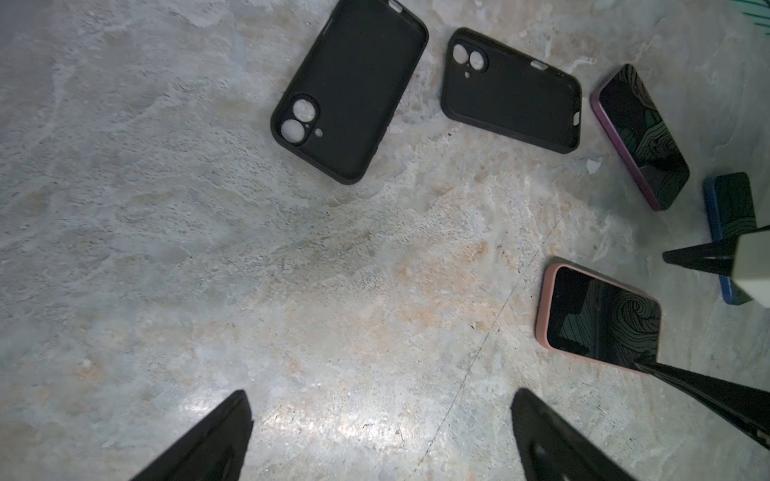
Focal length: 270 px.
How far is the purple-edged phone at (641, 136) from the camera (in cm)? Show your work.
Actual size ≈ 14.7 cm
Edge pixels: (608, 78), (676, 197)
Apparent size = sqrt((676 - 608)^2 + (197 - 78)^2) = 137 px
Distance = focal length * actual size / apparent size = 270 * 14.7 / 137 = 29.0 cm
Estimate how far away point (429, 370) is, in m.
0.22
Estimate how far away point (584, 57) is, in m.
0.29
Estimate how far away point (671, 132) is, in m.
0.32
